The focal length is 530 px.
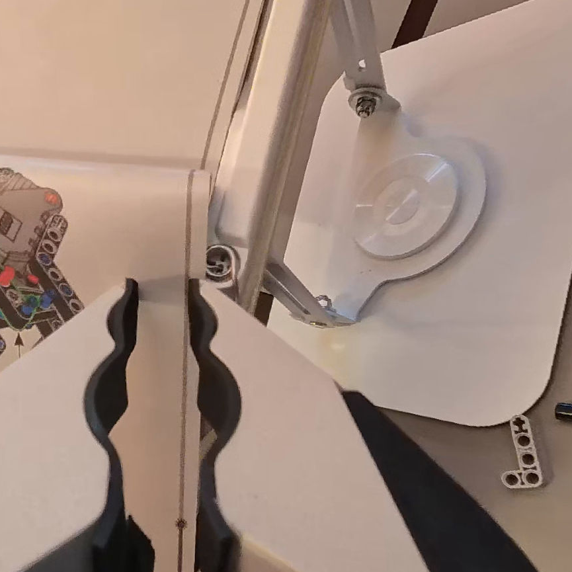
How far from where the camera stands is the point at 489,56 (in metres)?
0.347

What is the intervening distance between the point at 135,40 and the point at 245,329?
0.120 m

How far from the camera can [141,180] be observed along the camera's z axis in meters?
0.145

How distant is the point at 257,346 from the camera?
107 mm

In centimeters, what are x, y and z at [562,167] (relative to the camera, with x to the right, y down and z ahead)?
(12.4, -5.3, 30.1)

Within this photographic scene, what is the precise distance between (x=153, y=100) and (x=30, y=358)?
109mm

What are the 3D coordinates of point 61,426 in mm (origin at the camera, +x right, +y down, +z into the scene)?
(-37, 23, 79)

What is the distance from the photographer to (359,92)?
1.121ft

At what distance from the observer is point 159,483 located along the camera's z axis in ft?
0.490

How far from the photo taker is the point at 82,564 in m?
0.061

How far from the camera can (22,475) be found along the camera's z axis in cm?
6.9

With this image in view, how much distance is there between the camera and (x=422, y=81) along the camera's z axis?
0.368 metres

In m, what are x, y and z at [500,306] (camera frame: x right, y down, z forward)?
(0.099, 0.013, 0.293)

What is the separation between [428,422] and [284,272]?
13.0 centimetres

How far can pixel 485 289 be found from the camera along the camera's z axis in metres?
0.301
